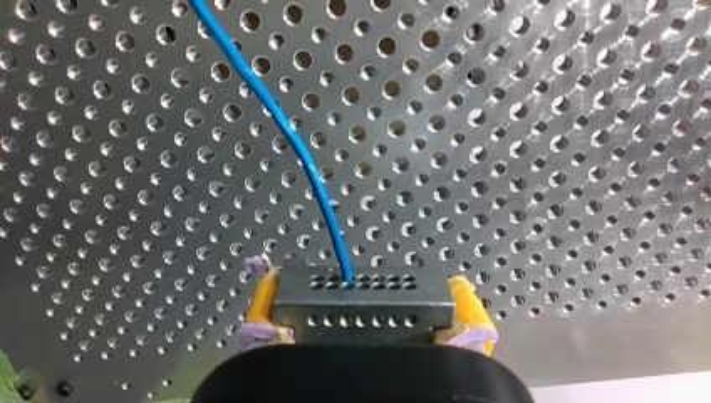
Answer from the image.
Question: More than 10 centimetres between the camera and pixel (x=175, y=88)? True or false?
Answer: True

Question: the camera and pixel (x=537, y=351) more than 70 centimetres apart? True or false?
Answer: False

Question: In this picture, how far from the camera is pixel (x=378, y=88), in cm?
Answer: 24.4

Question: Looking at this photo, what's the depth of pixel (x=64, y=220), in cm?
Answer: 28.7

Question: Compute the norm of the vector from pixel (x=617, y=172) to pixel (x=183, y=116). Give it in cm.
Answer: 22.4

